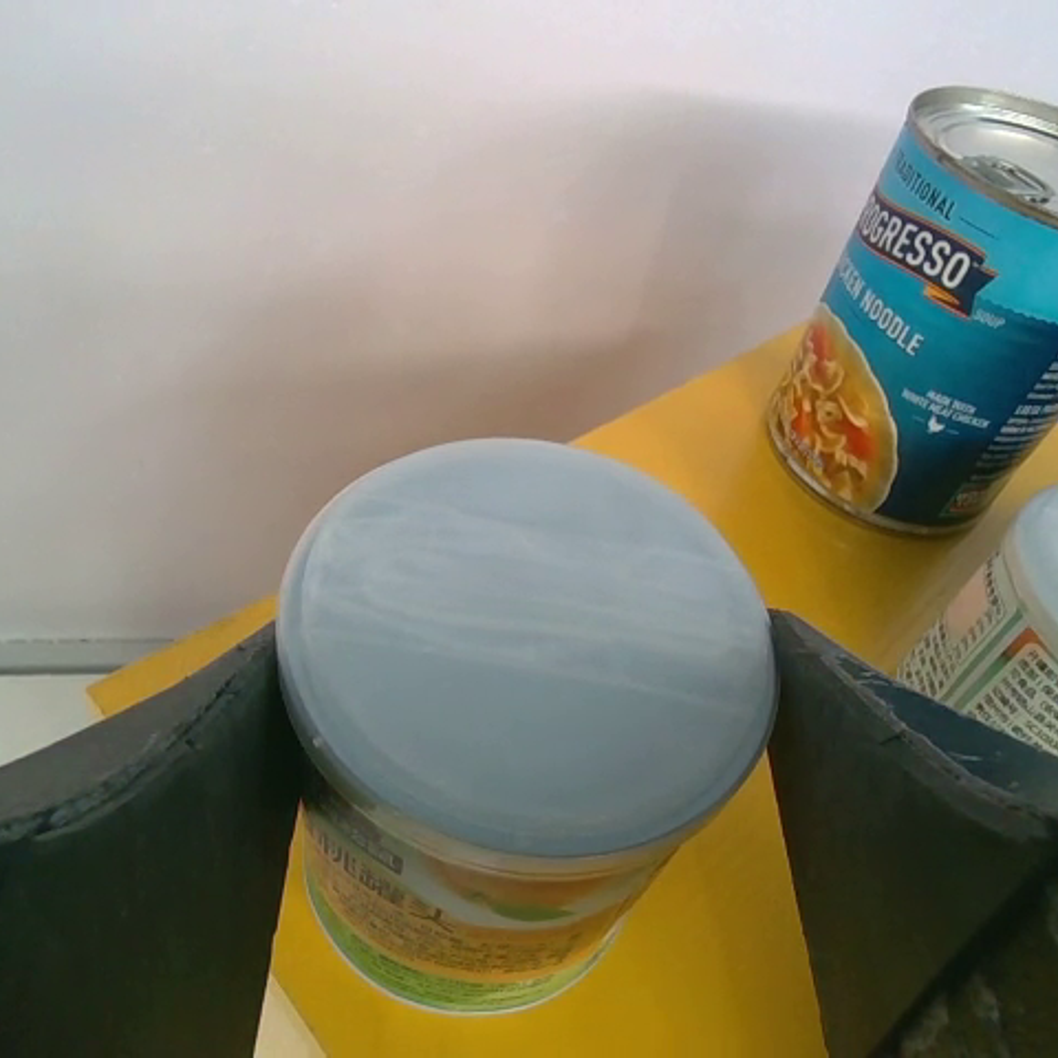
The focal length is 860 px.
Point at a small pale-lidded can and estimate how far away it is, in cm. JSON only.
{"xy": [523, 640], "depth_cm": 12.2}
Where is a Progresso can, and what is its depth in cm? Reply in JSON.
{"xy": [1021, 230], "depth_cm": 20.9}
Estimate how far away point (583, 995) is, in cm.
17.2
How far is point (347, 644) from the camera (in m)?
0.116
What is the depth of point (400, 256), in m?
0.407
